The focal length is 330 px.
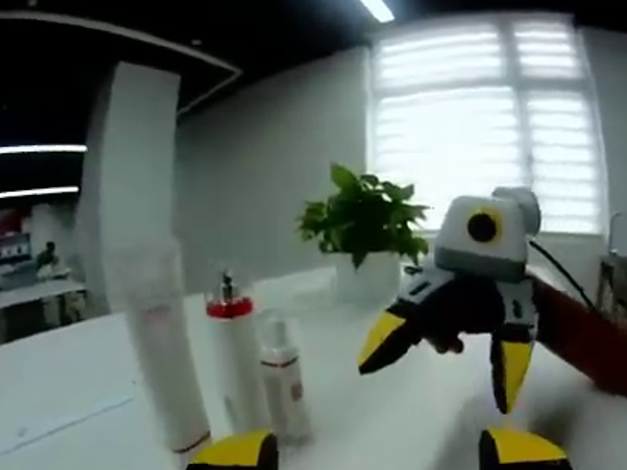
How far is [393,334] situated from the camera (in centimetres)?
20.6

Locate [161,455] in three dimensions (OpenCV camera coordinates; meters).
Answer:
(-0.154, 0.192, 0.232)

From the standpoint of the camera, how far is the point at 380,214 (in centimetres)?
87.1

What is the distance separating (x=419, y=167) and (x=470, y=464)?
2329mm

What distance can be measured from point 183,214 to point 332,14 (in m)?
2.787

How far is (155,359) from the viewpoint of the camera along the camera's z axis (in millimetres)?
200

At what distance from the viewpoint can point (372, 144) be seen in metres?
2.499

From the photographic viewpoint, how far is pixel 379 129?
249.7 centimetres

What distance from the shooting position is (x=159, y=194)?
8.692 ft

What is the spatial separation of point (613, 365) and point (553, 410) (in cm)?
8.4

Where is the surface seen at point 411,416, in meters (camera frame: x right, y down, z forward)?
(0.094, 0.180, 0.280)

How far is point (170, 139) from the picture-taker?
271.8 centimetres

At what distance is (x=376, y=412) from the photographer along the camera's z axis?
298 mm

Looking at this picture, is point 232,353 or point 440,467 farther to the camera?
point 232,353

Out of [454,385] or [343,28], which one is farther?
[343,28]

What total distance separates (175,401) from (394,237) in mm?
741

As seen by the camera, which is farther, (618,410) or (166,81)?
(166,81)

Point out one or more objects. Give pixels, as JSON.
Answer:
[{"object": "white desk", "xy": [34, 436]}]
